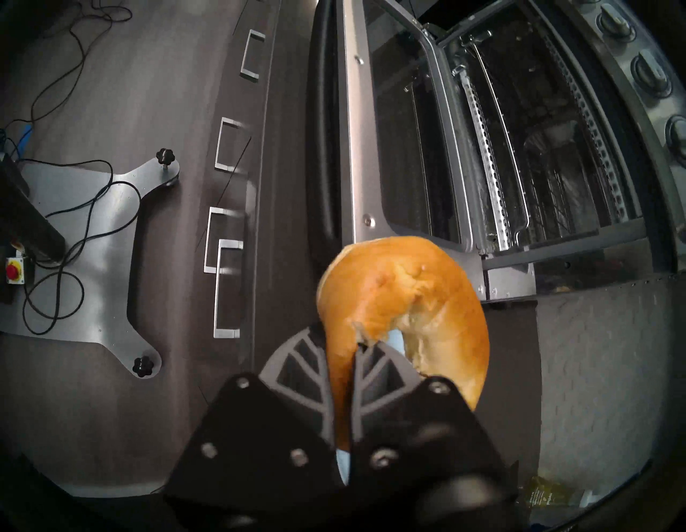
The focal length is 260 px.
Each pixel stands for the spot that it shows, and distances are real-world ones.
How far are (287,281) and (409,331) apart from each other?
0.123 metres

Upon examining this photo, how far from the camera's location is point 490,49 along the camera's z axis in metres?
0.328

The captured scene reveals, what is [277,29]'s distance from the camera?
262 millimetres

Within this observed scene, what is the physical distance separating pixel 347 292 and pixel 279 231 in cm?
12.9

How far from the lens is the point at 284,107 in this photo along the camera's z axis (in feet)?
0.806

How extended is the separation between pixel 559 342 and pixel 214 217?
700 mm

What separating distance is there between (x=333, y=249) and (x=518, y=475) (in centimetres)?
57.7

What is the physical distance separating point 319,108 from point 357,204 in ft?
0.426

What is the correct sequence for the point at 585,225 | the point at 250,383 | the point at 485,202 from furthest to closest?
the point at 585,225
the point at 485,202
the point at 250,383

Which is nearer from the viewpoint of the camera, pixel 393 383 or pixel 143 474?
pixel 393 383

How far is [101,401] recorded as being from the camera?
65.8cm

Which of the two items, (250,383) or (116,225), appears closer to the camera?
(250,383)

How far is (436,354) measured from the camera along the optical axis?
0.110 m

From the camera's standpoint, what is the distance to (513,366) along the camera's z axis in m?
0.413

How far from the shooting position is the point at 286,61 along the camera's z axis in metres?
0.258

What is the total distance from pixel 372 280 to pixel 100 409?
1.056m

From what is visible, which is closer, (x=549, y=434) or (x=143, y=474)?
(x=549, y=434)

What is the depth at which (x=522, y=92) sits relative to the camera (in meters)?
0.406

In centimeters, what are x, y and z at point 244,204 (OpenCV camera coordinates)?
(-9.6, -5.6, 25.9)

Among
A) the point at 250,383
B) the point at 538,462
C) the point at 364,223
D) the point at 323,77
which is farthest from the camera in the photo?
the point at 538,462

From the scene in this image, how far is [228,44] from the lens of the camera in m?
1.150

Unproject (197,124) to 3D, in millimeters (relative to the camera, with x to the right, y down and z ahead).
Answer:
(-606, -577, 1026)

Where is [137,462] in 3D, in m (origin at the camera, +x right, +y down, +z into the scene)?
(-0.667, 0.668, 0.665)
